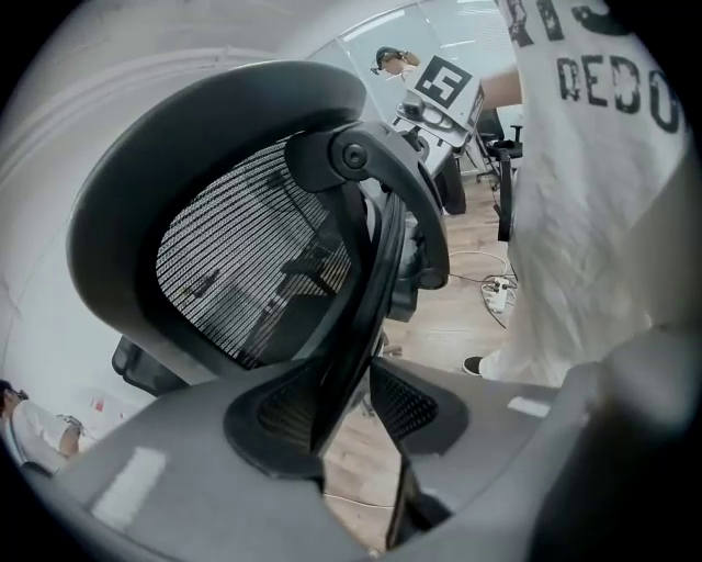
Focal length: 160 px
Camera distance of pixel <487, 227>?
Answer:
123.3 centimetres
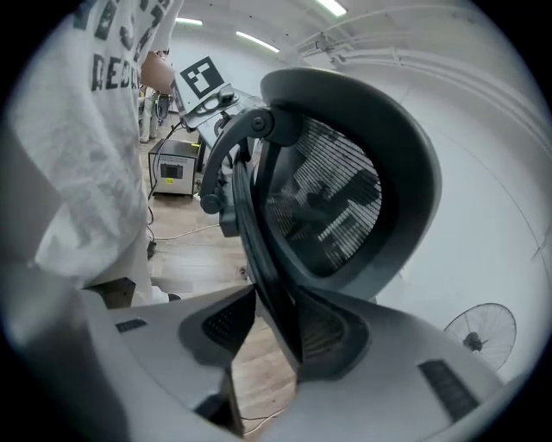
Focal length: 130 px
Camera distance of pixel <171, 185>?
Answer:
104.3 centimetres
